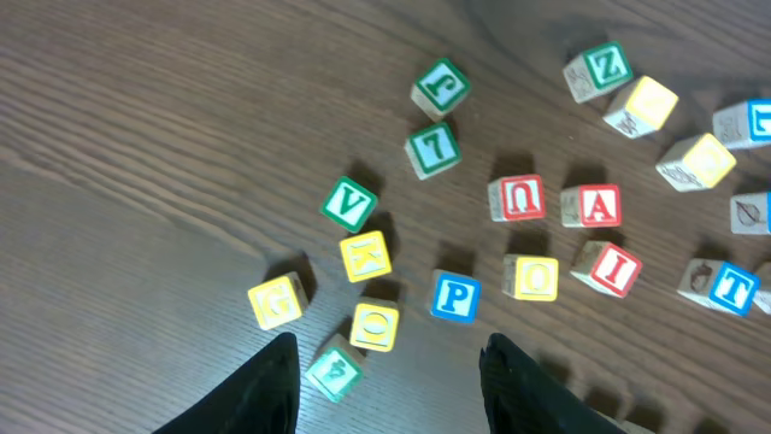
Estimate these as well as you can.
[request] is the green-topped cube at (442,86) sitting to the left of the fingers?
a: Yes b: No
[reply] b
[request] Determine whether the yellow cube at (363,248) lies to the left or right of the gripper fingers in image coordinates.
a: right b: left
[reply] b
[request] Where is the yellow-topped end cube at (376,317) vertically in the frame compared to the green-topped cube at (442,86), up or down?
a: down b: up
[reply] a
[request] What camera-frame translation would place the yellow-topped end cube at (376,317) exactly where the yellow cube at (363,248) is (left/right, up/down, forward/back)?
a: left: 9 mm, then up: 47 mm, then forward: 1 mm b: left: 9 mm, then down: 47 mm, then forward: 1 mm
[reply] a
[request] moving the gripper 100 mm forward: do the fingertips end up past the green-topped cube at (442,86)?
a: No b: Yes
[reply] a
